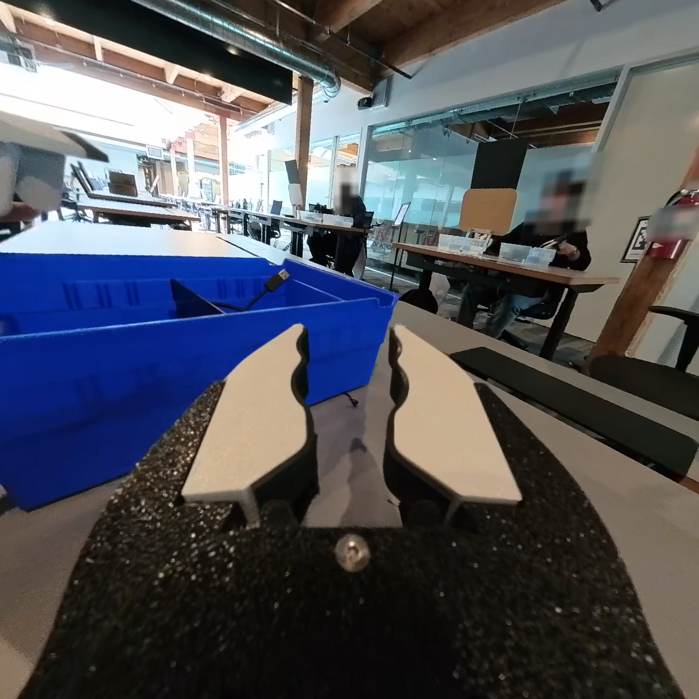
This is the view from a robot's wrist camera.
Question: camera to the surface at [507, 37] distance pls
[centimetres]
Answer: 331.8 cm

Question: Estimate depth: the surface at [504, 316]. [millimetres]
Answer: 1995 mm

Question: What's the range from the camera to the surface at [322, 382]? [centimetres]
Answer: 26.6 cm

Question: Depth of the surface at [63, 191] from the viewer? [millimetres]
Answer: 235 mm

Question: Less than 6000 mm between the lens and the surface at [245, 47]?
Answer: yep

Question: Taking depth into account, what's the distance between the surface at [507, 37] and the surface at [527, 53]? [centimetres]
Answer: 36.9 cm

